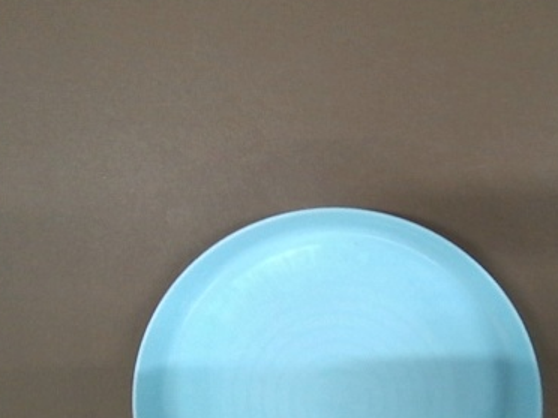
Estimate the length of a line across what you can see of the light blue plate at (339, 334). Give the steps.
True span ~ 17.6 cm
Edges: (143, 342), (536, 366)
Apparent span = sqrt((536 - 143)**2 + (366 - 342)**2) = 394 px
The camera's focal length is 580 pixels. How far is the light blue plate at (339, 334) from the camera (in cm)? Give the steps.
Depth = focal length * true span / apparent span = 580 * 17.6 / 394 = 25.9 cm
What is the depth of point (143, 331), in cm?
27.5
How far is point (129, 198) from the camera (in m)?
0.265
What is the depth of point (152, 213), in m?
0.266
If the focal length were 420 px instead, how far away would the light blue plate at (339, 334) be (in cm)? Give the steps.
Depth = focal length * true span / apparent span = 420 * 17.6 / 394 = 18.8 cm
